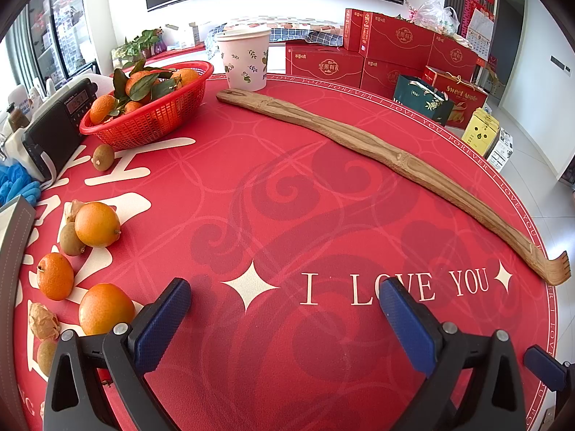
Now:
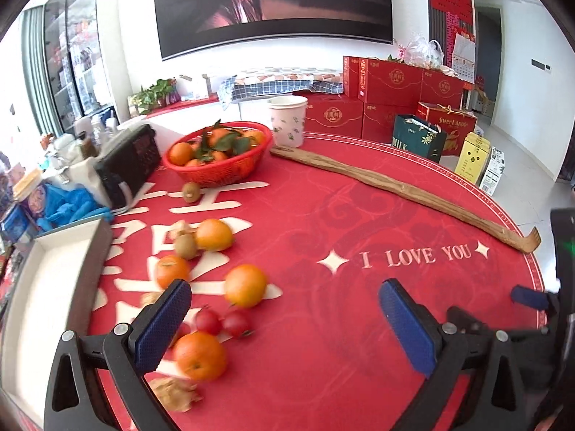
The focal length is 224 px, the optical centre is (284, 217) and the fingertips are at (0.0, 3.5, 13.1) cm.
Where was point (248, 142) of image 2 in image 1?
[173, 84]
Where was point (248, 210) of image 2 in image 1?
[156, 181]
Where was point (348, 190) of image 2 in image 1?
[309, 152]
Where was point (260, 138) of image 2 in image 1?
[190, 78]
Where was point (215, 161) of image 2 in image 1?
[123, 114]
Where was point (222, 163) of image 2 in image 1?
[128, 116]
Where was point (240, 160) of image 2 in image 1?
[154, 110]
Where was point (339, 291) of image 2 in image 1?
[247, 344]
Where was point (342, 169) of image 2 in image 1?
[307, 121]
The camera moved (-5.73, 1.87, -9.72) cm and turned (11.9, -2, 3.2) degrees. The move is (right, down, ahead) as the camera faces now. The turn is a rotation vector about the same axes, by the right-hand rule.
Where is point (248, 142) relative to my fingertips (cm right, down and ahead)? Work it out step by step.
In image 1: (173, 84)
Lens distortion: too large to triangulate
Depth by eye ≈ 29.0 cm
Right of the camera ≈ -4.8 cm
Down from the camera ≈ -10.3 cm
Offset = (right, down, depth) - fingertips = (-4.8, -10.3, 29.0) - (0.0, 3.5, 13.1) = (-4.8, -13.8, 15.9) cm
If I closed now, would that point be between the fingertips? no
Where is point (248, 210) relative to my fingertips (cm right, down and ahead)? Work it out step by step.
In image 1: (156, 181)
Lens distortion: too large to triangulate
Depth by eye ≈ 26.4 cm
Right of the camera = (x - centre x) × depth / focal length = (248 - 284) × 26.4 / 224 = -4.2 cm
Down from the camera = (y - centre y) × depth / focal length = (210 - 217) × 26.4 / 224 = -0.8 cm
Offset = (right, down, depth) - fingertips = (-4.2, -0.8, 26.4) - (0.0, 3.5, 13.1) = (-4.2, -4.3, 13.3) cm
If I closed now, would that point be between the fingertips? no
